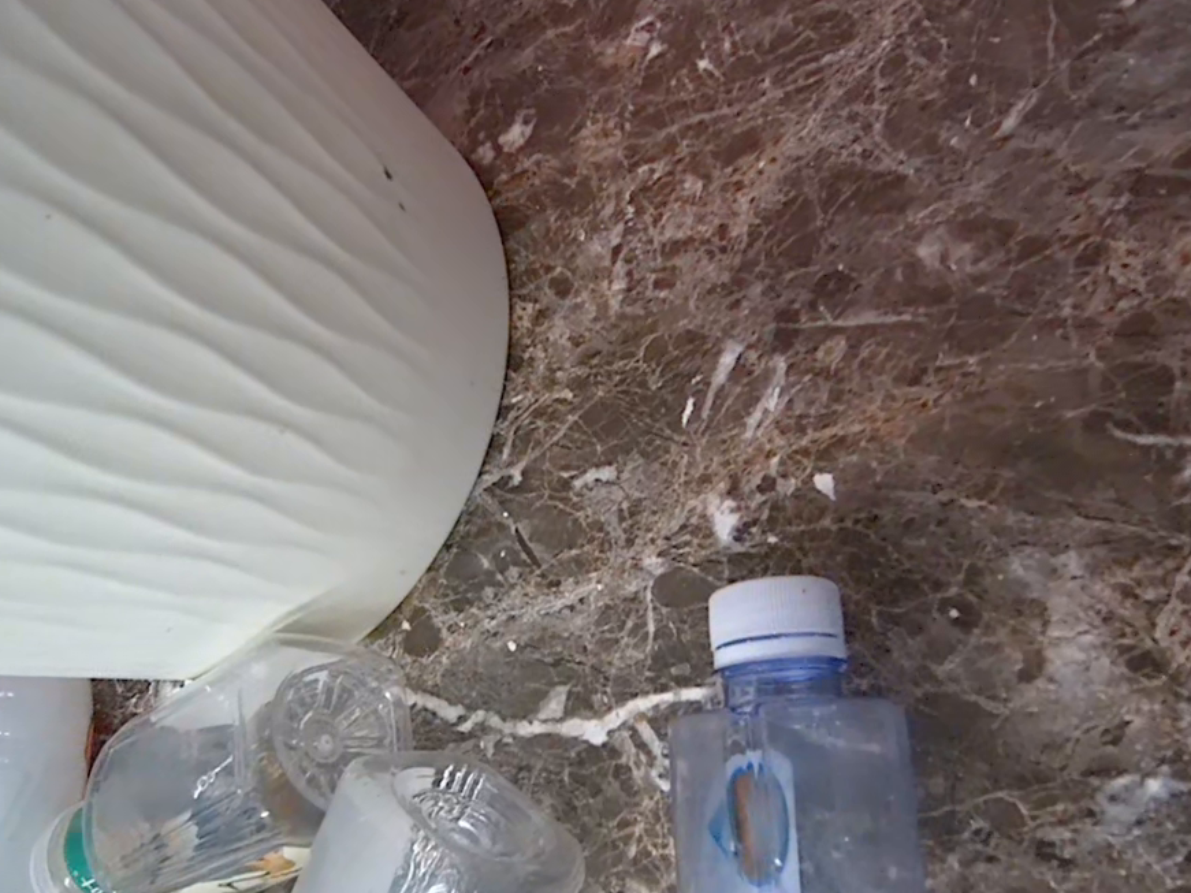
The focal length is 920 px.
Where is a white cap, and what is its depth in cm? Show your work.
Pixel: (775, 613)
Edges: (708, 625), (841, 615)
Span in pixels = √((841 - 708)² + (625 - 615)²) = 133 px
Actual span ≈ 3.1 cm
Distance = focal length × actual span / span in pixels = 920 × 3.1 / 133 = 21.4 cm
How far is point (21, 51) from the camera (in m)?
0.170
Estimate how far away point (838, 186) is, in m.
0.270
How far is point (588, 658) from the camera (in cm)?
28.5
